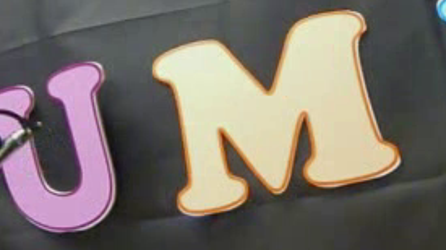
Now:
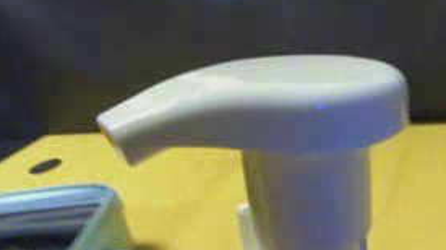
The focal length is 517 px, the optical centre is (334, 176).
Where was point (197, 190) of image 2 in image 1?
out of view
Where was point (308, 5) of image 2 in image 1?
out of view
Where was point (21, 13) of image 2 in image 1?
out of view
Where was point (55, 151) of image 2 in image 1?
out of view
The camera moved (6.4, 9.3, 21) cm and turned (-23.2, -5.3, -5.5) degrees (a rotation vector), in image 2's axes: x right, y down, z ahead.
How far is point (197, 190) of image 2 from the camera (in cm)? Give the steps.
Match in image 1: out of view, so can't triangulate
Estimated depth ~ 59.1 cm
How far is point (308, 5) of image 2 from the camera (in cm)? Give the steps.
Match in image 1: out of view, so can't triangulate
Estimated depth ~ 63.3 cm
